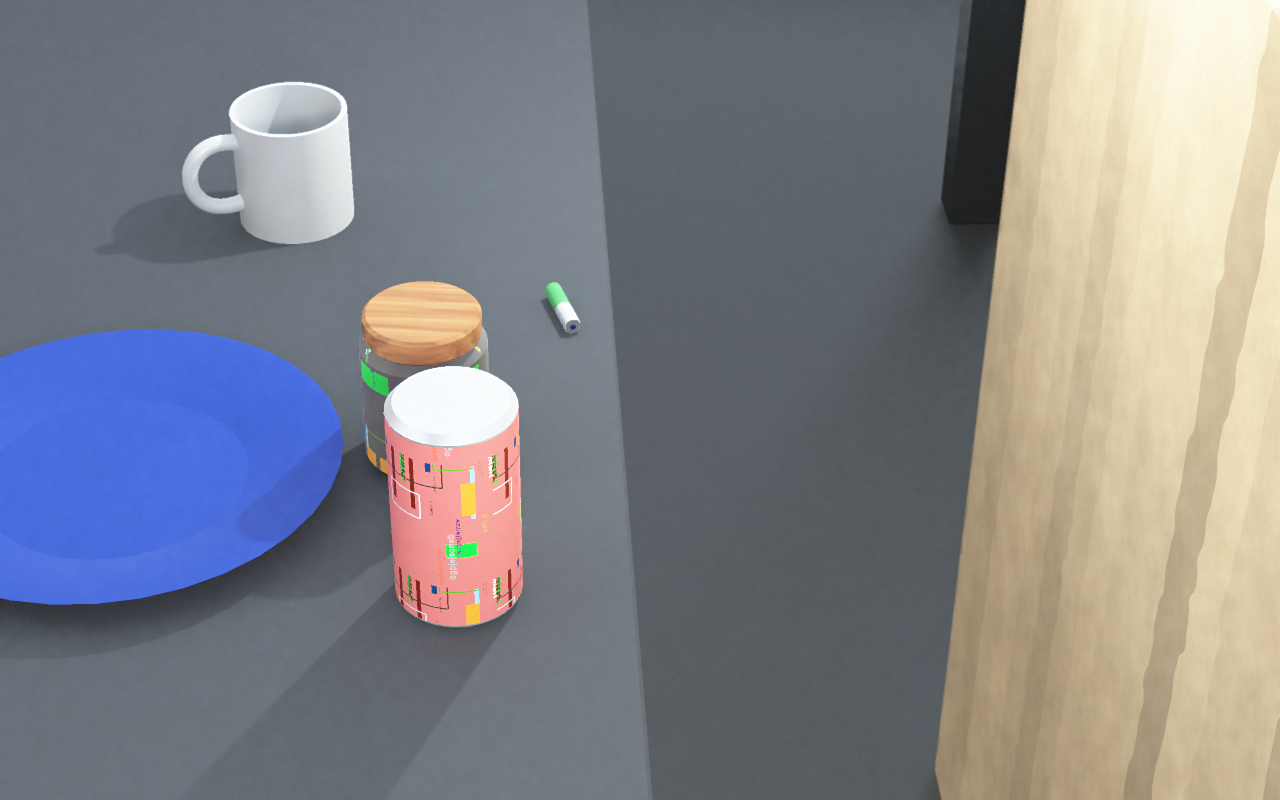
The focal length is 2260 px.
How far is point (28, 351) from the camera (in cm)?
132.2
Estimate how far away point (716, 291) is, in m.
3.063
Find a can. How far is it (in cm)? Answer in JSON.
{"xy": [454, 495], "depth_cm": 109.9}
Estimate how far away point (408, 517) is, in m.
1.117
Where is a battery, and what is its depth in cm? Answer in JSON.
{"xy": [562, 308], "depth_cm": 138.1}
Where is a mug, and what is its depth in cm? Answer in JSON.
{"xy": [283, 169], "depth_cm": 142.7}
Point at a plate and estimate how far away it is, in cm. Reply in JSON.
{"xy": [152, 462], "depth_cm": 125.8}
